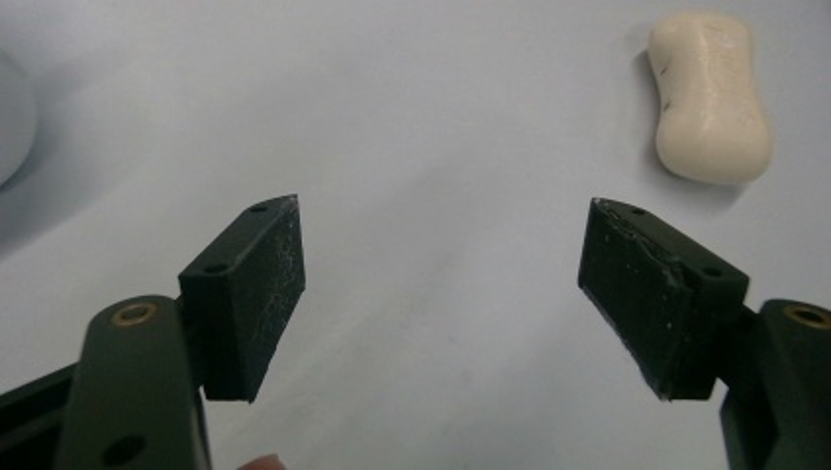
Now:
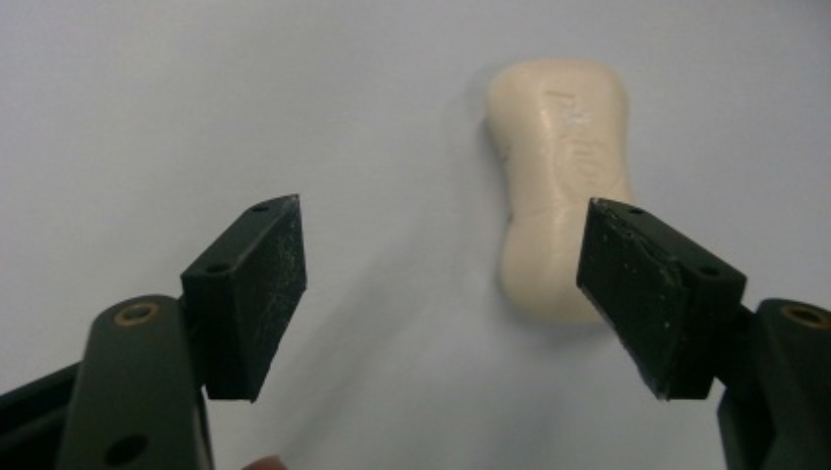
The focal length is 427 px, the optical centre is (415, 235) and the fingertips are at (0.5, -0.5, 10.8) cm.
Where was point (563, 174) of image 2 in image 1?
[714, 74]
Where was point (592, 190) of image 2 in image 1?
[734, 88]
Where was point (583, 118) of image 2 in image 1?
[728, 44]
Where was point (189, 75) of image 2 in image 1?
out of view
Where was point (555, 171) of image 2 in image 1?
[709, 71]
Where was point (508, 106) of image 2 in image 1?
[673, 34]
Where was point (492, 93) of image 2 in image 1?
[659, 28]
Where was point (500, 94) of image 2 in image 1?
[667, 28]
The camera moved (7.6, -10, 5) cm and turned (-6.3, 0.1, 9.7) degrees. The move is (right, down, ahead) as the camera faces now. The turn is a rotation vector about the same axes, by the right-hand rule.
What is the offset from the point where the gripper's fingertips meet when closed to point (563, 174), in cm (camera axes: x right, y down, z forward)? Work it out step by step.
In image 1: (714, 74)
Lens distortion: small
Corrected for the turn = (714, 74) rotated by (6.3, -0.1, -9.7) degrees = (693, -34)
Shift in y = -34 - 174 = -208 px
Pixels from centre = -34 - 235 = -269 px
Depth = (focal length * move down - pixels from centre * move ahead) / shift = (427 * (-10) - (-269) * 5) / (-208) = (-4270 - (-1345)) / (-208) = -2925 / (-208) = 14.1 cm
Right of the camera = (x - centre x) * depth / focal length = (563 - 415) * 14.1 / 427 = 4.9 cm
Down from the camera = (y - centre y) * depth / focal length = (174 - 235) * 14.1 / 427 = -2.0 cm
Offset = (right, down, depth) - fingertips = (4.9, -2.0, 14.1) - (0.5, -0.5, 10.8) = (4.4, -1.5, 3.3) cm
If I closed now, would that point be between the fingertips? no
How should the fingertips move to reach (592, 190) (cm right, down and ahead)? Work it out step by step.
In image 1: (734, 88)
Lens distortion: small
Corrected for the turn = (734, 88) rotated by (6.3, -0.1, -9.7) degrees = (715, -22)
Shift in y = -22 - 190 = -212 px
Pixels from centre = -22 - 235 = -257 px
Depth = (focal length * move down - pixels from centre * move ahead) / shift = (427 * (-10) - (-257) * 5) / (-212) = (-4270 - (-1285)) / (-212) = -2985 / (-212) = 14.1 cm
Right of the camera = (x - centre x) * depth / focal length = (592 - 415) * 14.1 / 427 = 5.8 cm
Down from the camera = (y - centre y) * depth / focal length = (190 - 235) * 14.1 / 427 = -1.5 cm
Offset = (right, down, depth) - fingertips = (5.8, -1.5, 14.1) - (0.5, -0.5, 10.8) = (5.3, -1.0, 3.3) cm
If I closed now, would that point be between the fingertips? no
